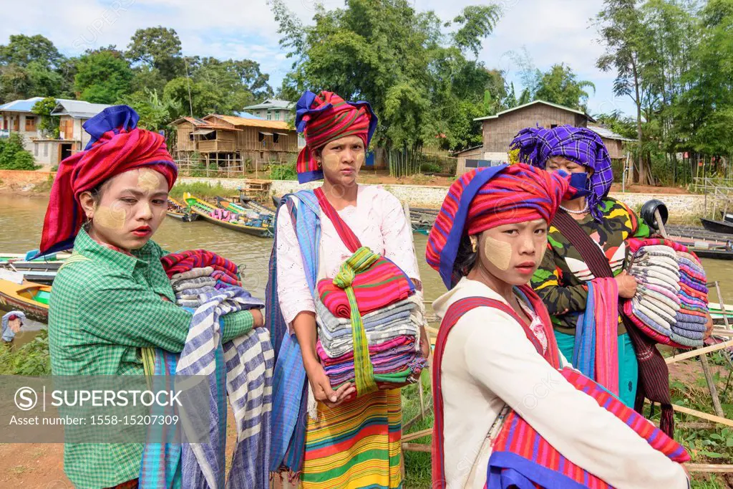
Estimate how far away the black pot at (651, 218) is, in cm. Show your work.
Edge pixels: (645, 202), (665, 224)
Actual size ≈ 15.0 cm
Size in pixels = √((665 - 645)² + (224 - 202)²) = 30 px
Focal length ≈ 500 px
Depth = focal length · actual size / size in pixels = 500 · 15.0 / 30 = 250.0 cm
